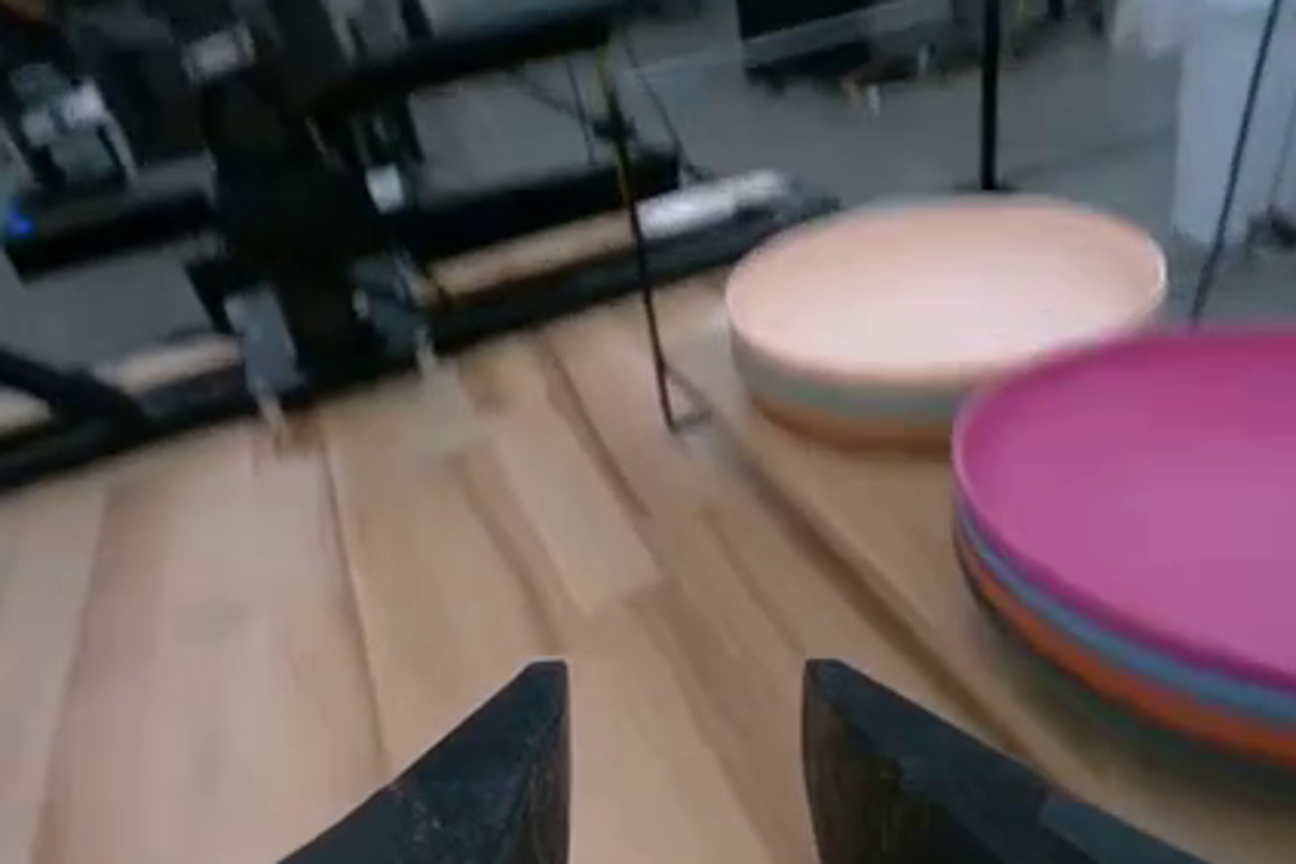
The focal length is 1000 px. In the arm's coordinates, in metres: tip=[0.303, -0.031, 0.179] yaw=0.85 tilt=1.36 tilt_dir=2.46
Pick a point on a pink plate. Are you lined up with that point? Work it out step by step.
Pink plate: pixel (1285, 504)
Where the gripper would land if it went straight down: below the picture
Error right in the picture ≈ 0.193 m
Error up in the picture ≈ 0.195 m
Picture right, in the arm's axes = (cos(yaw), sin(yaw)) = (cos(0.85), sin(0.85)) = (0.660, 0.751)
Picture up, in the arm's axes = (-sin(yaw), cos(yaw)) = (-0.751, 0.660)
Move = error right * picture right + error up * picture up = 0.193 * (0.660, 0.751) + 0.195 * (-0.751, 0.660) = (-0.019, 0.274) m
Goal = tip + move = (0.303, -0.031) + (-0.019, 0.274) = (0.284, 0.243) m
Length of the move = sqrt((-0.019)^2 + 0.274^2) = 0.275 m
Lined up (within 0.02 m)? 0.275 >= 0.02, so no
